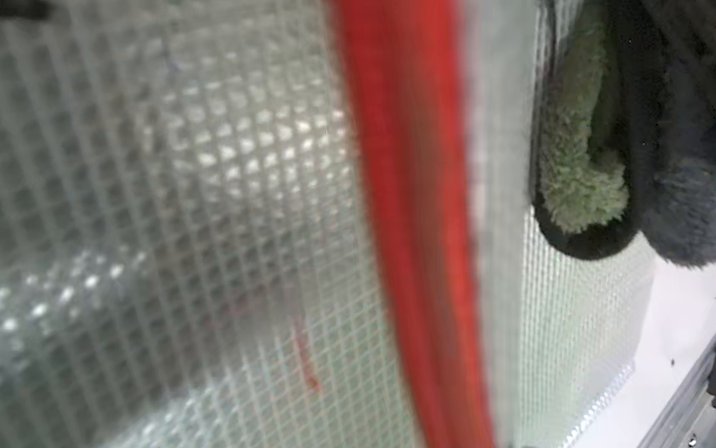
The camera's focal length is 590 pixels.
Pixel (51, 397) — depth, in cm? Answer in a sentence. The depth of pixel (51, 397) is 9.1 cm.
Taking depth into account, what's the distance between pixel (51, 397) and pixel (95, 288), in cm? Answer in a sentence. Measured in 3D, the distance from pixel (51, 397) to pixel (95, 288) is 1.5 cm.
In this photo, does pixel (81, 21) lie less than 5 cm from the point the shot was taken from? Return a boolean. false
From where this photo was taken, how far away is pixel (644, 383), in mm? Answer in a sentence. Pixel (644, 383) has a depth from the camera of 266 mm.
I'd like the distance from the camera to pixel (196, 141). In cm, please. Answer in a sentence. Relative to the camera, pixel (196, 141) sits at a depth of 8.4 cm.
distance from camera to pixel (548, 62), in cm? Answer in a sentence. The distance from the camera to pixel (548, 62) is 11.8 cm.
